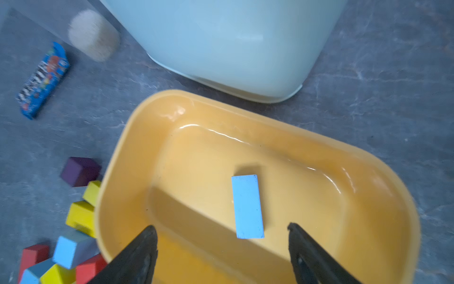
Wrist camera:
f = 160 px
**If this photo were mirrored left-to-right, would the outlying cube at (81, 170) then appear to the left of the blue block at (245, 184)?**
no

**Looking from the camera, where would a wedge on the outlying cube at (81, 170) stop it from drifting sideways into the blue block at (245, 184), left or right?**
right

